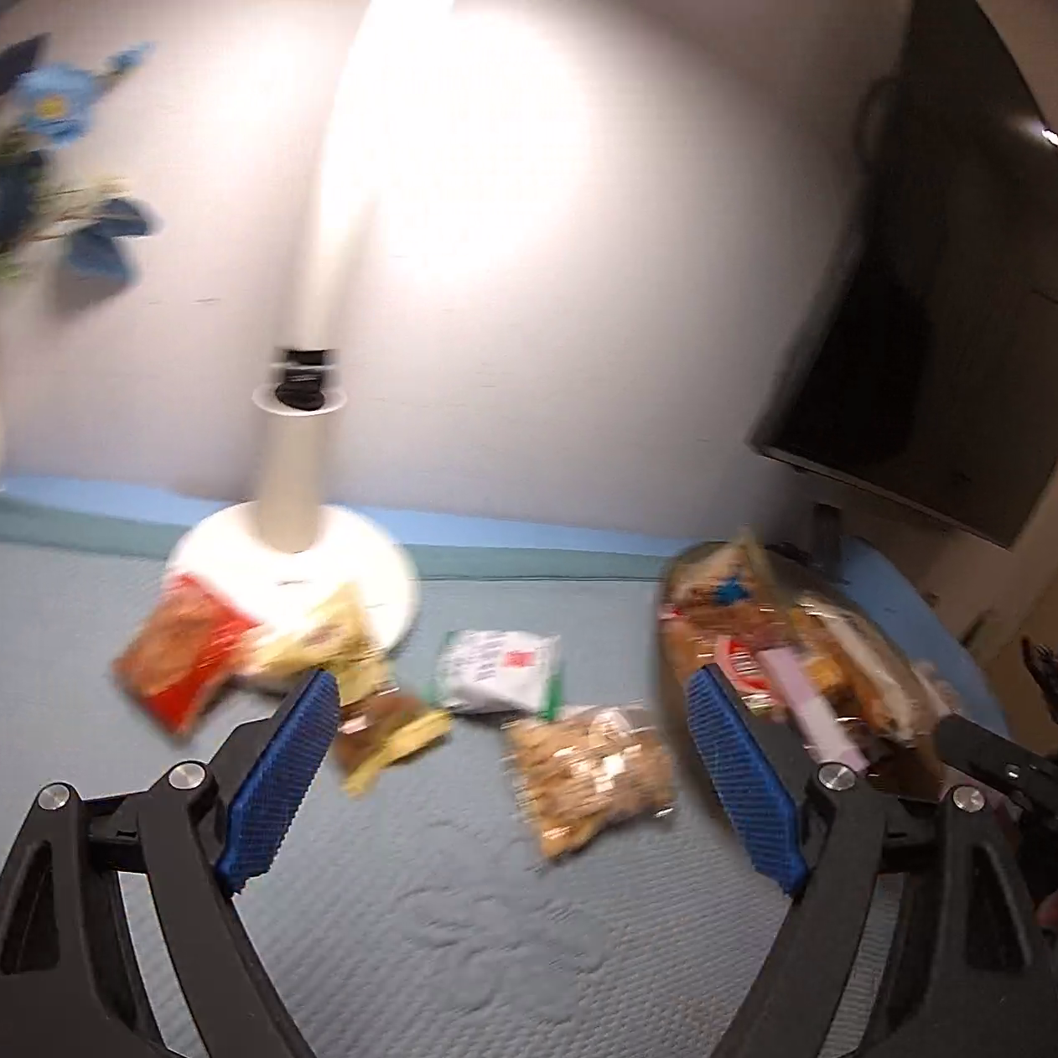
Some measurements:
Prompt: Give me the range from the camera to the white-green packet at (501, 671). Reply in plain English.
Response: It's roughly 26.9 cm from the lens.

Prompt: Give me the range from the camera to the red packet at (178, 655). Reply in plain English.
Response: It's roughly 20.0 cm from the lens.

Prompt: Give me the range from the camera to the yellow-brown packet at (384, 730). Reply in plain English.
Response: It's roughly 22.6 cm from the lens.

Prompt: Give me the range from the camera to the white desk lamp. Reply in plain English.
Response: It's roughly 28.6 cm from the lens.

